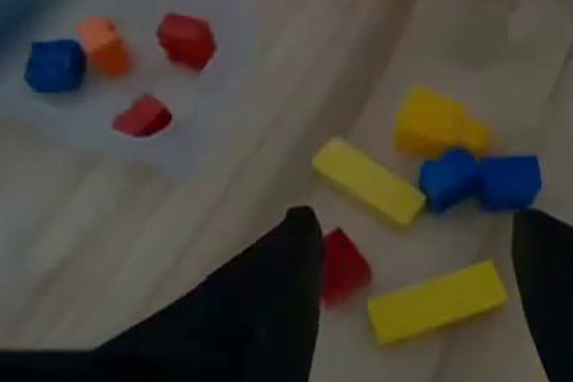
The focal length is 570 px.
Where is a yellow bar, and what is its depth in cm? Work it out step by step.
Position in the image: (437, 302)
Endpoints: (370, 325), (500, 282)
Apparent span = √((500 - 370)² + (325 - 282)²) = 137 px
True span ≈ 7.5 cm
Depth = focal length · true span / apparent span = 570 · 7.5 / 137 = 31.2 cm
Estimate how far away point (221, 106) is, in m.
0.397
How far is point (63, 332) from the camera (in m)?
0.325
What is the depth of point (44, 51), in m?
0.400
